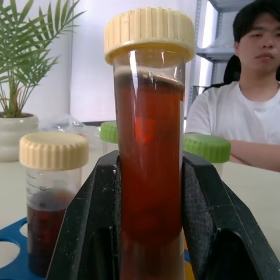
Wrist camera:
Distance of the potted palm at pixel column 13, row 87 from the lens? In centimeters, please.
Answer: The potted palm at pixel column 13, row 87 sits about 39.8 cm away.
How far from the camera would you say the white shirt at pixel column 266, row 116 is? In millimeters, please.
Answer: It's 782 mm away.
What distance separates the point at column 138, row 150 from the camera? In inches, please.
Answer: Close to 3.0 in.
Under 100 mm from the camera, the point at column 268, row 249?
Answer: yes
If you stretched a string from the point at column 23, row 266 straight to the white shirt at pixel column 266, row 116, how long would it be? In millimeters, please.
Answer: Estimated: 830 mm.
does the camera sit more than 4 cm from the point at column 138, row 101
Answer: yes
